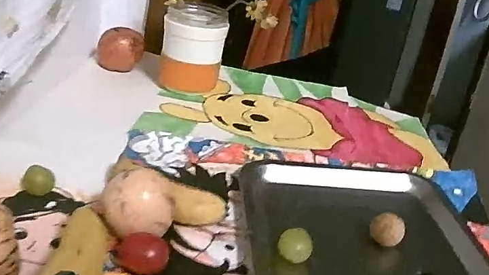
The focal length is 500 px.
After a quarter turn clockwise of the image, which of the small tan fruit seen at <388, 229> or the red apple lies closer to the right edge? The red apple.
If this image loads line by line from the top down, which of the white-and-orange jar or the small tan fruit seen at <388, 229> appears on screen first? The white-and-orange jar.
Were the small tan fruit seen at <388, 229> and the green grape seen at <294, 245> swapped, would the camera then see the small tan fruit seen at <388, 229> to the right or left of the green grape seen at <294, 245>? Left.
If the robot exchanged the positions of the red cherry tomato seen at <144, 252> and the small tan fruit seen at <388, 229>, would the small tan fruit seen at <388, 229> appear on the right or left of the red cherry tomato seen at <144, 252>? Left.
If you numbered the green grape seen at <294, 245> and the red cherry tomato seen at <144, 252> from left to right, which would get number 1: the red cherry tomato seen at <144, 252> or the green grape seen at <294, 245>? The red cherry tomato.
Which would a tape measure from the camera show a bigger reading for, the banana or the red apple? The red apple.
